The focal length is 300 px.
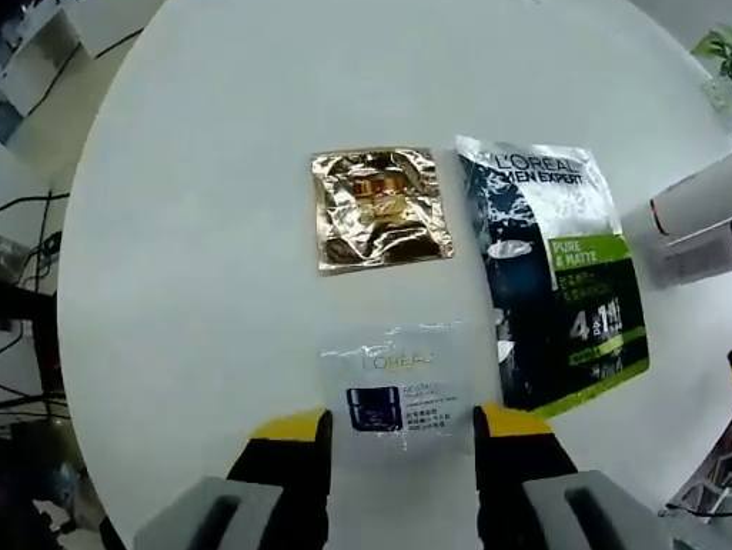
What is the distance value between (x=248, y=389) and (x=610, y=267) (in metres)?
0.21

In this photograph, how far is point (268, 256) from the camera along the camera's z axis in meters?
0.14

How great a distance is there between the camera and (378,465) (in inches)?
4.67

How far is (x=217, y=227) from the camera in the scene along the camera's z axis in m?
0.14

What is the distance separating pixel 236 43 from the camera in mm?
169

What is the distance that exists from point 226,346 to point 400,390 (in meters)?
0.08

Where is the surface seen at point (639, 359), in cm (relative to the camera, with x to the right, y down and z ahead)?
(17.1, 5.5, 12.5)

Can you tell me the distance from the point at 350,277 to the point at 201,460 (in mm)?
122

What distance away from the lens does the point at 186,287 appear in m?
0.13

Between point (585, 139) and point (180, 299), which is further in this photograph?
point (585, 139)

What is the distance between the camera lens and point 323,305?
5.23 inches

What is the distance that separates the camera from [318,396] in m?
0.12

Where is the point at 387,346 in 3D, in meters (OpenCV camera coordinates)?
(0.009, 0.031, 0.130)

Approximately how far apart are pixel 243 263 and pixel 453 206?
0.350ft

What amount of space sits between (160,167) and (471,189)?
0.18 m

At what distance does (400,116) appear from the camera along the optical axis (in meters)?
0.16

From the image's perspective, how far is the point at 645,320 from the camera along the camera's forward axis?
13.8 centimetres

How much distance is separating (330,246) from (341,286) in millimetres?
19

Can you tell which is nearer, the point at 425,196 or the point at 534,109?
the point at 425,196

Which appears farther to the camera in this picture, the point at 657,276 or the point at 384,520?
the point at 657,276

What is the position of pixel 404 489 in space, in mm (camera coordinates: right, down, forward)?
(15, 102, 116)
